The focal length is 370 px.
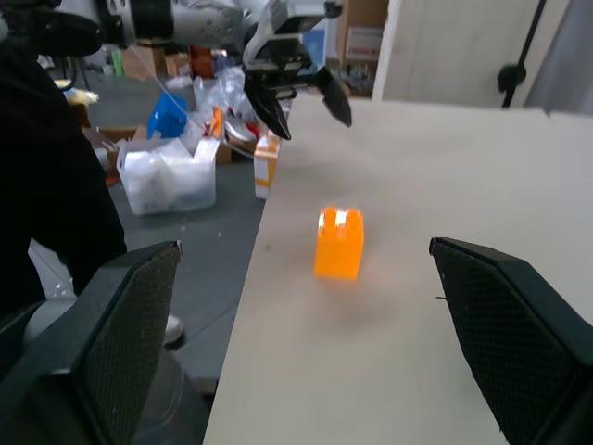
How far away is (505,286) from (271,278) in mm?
206

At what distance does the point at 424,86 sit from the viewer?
962 millimetres

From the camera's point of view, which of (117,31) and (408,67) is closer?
(117,31)

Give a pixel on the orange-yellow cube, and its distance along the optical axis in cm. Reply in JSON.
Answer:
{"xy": [338, 243], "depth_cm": 24.3}

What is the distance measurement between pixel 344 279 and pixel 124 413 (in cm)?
21.1

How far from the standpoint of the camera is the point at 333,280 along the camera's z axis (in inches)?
10.47

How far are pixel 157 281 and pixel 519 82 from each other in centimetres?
104.2

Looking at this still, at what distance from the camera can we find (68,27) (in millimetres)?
310

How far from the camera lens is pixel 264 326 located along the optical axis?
23.4cm

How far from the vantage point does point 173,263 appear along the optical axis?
0.099 m

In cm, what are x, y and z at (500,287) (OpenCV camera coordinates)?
(4.1, 1.3, 7.1)

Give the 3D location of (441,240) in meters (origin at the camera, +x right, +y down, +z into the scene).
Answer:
(0.043, 0.005, 0.103)

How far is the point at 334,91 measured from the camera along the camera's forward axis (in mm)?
385

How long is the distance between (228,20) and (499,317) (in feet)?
1.272

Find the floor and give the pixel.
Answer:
(206, 243)

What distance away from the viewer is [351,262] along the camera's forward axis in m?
0.253

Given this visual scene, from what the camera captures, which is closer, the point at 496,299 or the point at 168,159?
the point at 496,299

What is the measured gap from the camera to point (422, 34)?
2.902 ft

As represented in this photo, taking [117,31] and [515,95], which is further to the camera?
[515,95]
